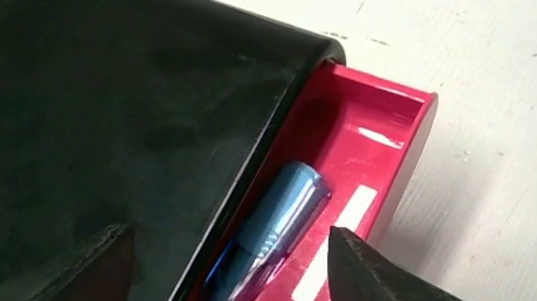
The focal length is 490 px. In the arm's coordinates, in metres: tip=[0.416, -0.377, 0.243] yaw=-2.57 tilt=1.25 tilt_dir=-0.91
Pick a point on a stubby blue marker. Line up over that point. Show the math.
Stubby blue marker: pixel (265, 242)
Spot straight below the gripper: (285, 281)
Error right in the picture ≈ -0.006 m
Error up in the picture ≈ 0.016 m
Picture right, in the arm's axes = (cos(yaw), sin(yaw)) = (cos(-2.57), sin(-2.57)) = (-0.841, -0.541)
Picture up, in the arm's axes = (-sin(yaw), cos(yaw)) = (0.541, -0.841)
Move = error right * picture right + error up * picture up = -0.006 * (-0.841, -0.541) + 0.016 * (0.541, -0.841) = (0.014, -0.010) m
Goal = tip + move = (0.416, -0.377) + (0.014, -0.010) = (0.430, -0.387) m
Length of the move = sqrt(0.014^2 + (-0.010)^2) = 0.017 m
Lined up already (within 0.02 m)? 0.017 < 0.02, so yes
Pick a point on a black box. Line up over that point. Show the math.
Black box: pixel (68, 140)
Spot straight below the gripper: (285, 281)
Error right in the picture ≈ -0.088 m
Error up in the picture ≈ 0.059 m
Picture right, in the arm's axes = (cos(yaw), sin(yaw)) = (cos(-2.57), sin(-2.57)) = (-0.841, -0.541)
Picture up, in the arm's axes = (-sin(yaw), cos(yaw)) = (0.541, -0.841)
Move = error right * picture right + error up * picture up = -0.088 * (-0.841, -0.541) + 0.059 * (0.541, -0.841) = (0.106, -0.002) m
Goal = tip + move = (0.416, -0.377) + (0.106, -0.002) = (0.522, -0.379) m
Length of the move = sqrt(0.106^2 + (-0.002)^2) = 0.106 m
Lined up already (within 0.02 m)? 0.106 >= 0.02, so no
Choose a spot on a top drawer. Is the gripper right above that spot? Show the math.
Top drawer: pixel (374, 146)
Spot straight below the gripper: (285, 281)
Error right in the picture ≈ 0.046 m
Error up in the picture ≈ 0.061 m
Picture right, in the arm's axes = (cos(yaw), sin(yaw)) = (cos(-2.57), sin(-2.57)) = (-0.841, -0.541)
Picture up, in the arm's axes = (-sin(yaw), cos(yaw)) = (0.541, -0.841)
Move = error right * picture right + error up * picture up = 0.046 * (-0.841, -0.541) + 0.061 * (0.541, -0.841) = (-0.006, -0.076) m
Goal = tip + move = (0.416, -0.377) + (-0.006, -0.076) = (0.410, -0.453) m
Length of the move = sqrt((-0.006)^2 + (-0.076)^2) = 0.076 m
Lined up (within 0.02 m)? 0.076 >= 0.02, so no
